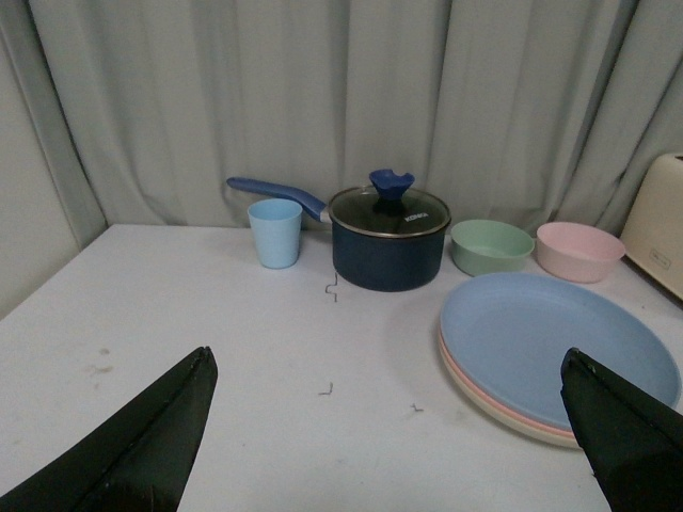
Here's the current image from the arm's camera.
Query: does the blue plate at 510,324 fall within 90 centimeters of gripper tips
Result: Yes
